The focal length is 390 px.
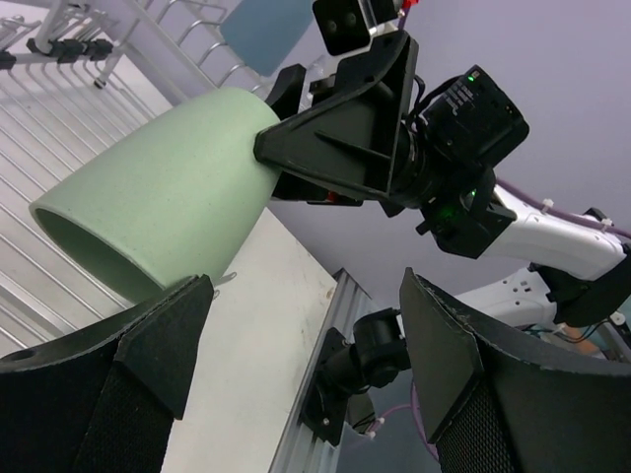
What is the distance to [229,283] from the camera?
0.570m

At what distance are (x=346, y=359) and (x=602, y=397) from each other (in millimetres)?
528

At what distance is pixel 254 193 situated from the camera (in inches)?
6.93

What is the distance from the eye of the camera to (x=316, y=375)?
1.874 ft

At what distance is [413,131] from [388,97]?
8.0 cm

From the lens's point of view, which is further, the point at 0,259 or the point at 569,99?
the point at 569,99

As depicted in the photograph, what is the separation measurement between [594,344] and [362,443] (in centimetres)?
37.4

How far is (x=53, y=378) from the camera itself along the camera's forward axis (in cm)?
6.9

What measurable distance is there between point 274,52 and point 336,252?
48.5 centimetres

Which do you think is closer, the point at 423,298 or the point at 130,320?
the point at 130,320

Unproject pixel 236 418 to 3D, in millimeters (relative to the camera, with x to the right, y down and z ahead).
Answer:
(-99, 207, 443)

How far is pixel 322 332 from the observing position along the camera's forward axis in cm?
67.0

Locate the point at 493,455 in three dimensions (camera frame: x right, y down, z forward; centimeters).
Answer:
(3.5, 4.4, 7.8)

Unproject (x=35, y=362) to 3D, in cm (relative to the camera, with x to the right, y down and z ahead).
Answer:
(-5.2, 2.2, 6.9)

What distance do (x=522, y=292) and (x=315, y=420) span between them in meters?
0.319

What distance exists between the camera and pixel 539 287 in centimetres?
48.1

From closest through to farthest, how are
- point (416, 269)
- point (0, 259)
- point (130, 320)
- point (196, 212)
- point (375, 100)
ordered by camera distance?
point (130, 320)
point (196, 212)
point (375, 100)
point (0, 259)
point (416, 269)

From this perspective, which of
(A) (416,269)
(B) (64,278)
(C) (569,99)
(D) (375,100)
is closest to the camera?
(D) (375,100)

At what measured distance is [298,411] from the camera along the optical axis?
518 millimetres

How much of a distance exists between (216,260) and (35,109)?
49.0 cm

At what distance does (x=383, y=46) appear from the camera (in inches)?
8.72

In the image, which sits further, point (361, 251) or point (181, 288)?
point (361, 251)

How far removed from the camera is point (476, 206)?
1.076 feet
